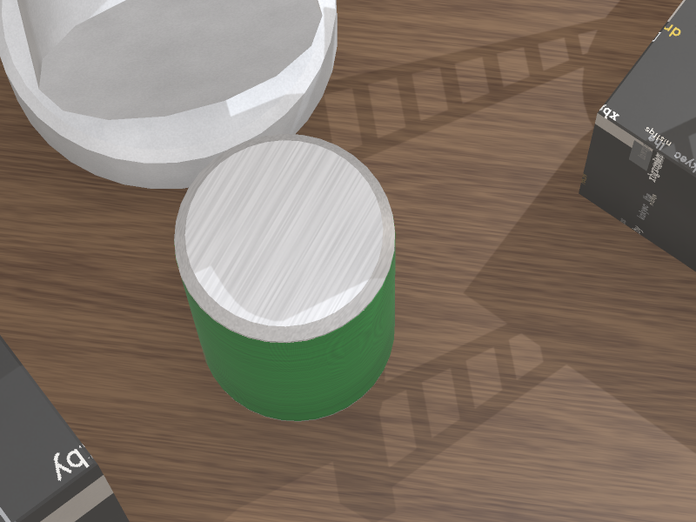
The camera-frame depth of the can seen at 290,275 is 696 mm.
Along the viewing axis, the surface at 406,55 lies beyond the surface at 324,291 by 148 mm.
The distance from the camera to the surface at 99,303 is 810 mm.
